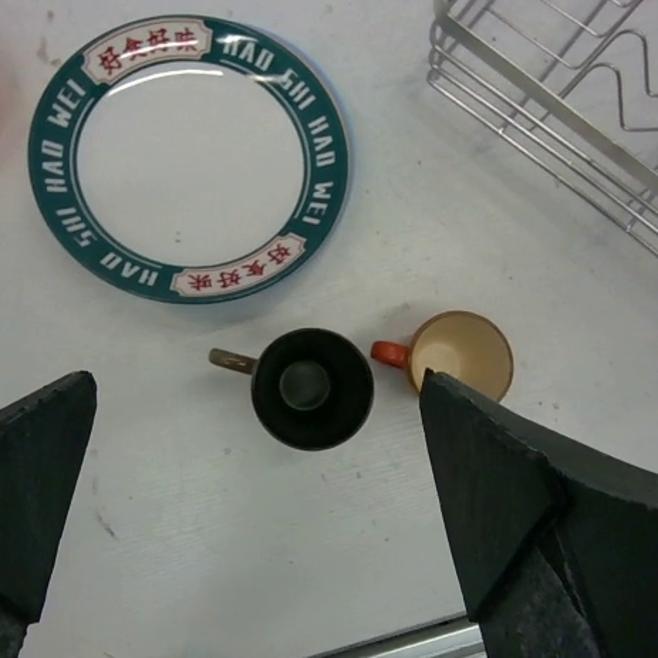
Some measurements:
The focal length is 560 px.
Q: In this photo, which way should my eyes move to go from the orange mug at (459,357) to the brown handle at (233,361), right or left?
A: left
Q: Which side of the orange mug at (459,357), right or left as the camera sees it, would you poke so that it slides farther from the brown handle at (233,361)?
A: left
